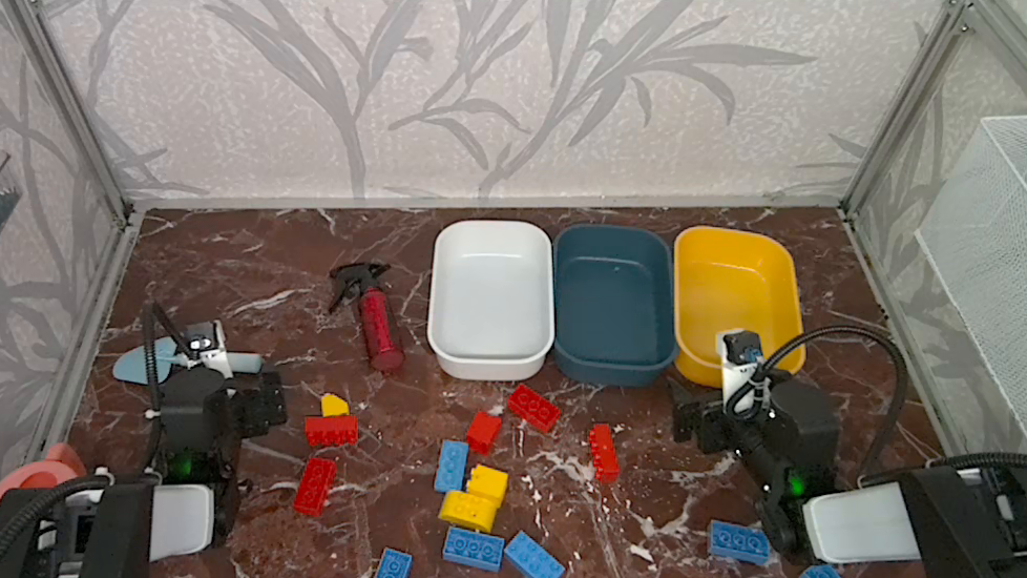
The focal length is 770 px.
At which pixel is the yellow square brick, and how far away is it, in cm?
(483, 479), 90.7 cm
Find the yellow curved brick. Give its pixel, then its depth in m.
(476, 512), 0.895 m
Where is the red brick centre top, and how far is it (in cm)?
(523, 403), 98.4 cm
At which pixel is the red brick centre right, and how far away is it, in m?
(603, 445), 0.937 m
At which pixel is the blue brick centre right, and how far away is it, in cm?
(543, 569), 85.6 cm
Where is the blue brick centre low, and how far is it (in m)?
(478, 549), 0.863 m
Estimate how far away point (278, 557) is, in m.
0.879
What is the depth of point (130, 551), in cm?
47.6
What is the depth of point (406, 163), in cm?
121.9
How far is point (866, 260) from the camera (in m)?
1.221
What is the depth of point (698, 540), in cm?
89.2
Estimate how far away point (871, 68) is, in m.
1.092
